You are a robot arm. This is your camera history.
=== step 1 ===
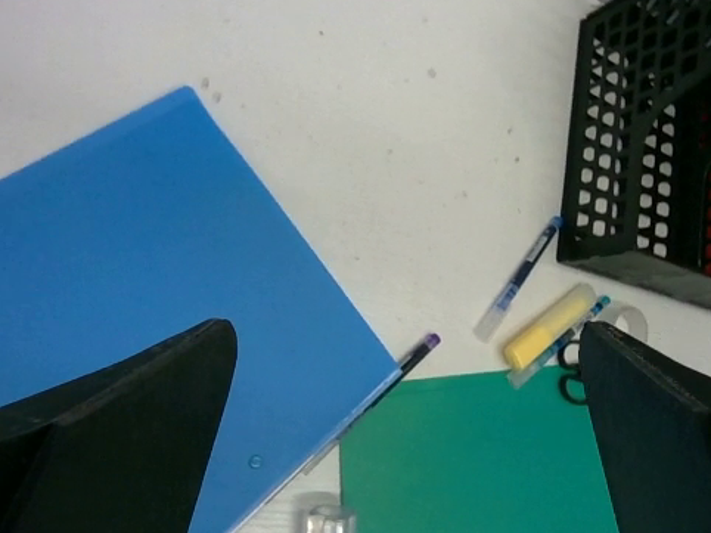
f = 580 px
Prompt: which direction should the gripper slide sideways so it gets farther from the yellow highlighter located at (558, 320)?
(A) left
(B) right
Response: A

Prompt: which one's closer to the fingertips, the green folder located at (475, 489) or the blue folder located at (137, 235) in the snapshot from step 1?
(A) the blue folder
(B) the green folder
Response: A

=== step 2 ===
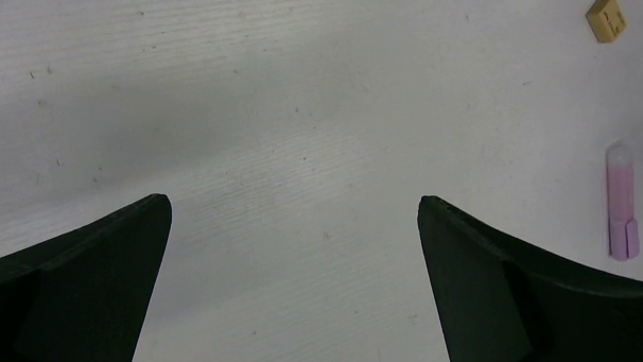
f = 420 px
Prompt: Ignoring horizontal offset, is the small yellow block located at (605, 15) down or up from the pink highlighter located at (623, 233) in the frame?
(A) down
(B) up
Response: B

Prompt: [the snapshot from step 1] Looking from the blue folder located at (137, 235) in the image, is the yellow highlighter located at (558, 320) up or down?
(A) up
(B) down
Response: B

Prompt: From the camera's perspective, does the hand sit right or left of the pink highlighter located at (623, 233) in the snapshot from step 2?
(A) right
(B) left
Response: B

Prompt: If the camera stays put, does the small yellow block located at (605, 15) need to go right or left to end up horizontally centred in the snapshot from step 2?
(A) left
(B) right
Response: A

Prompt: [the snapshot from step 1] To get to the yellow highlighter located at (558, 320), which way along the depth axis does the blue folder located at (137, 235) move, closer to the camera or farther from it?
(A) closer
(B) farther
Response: B

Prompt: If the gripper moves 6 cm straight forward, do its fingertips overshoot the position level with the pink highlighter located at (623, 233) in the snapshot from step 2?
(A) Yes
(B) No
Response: B

